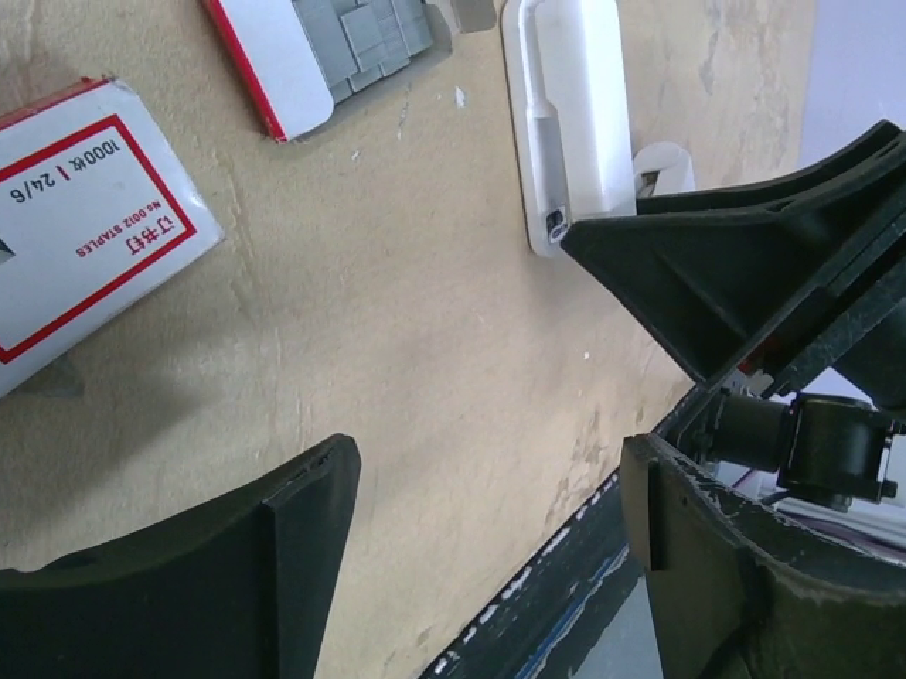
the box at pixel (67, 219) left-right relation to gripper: left
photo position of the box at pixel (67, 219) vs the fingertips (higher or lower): higher
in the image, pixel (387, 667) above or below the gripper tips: below
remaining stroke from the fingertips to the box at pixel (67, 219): 0.010 m
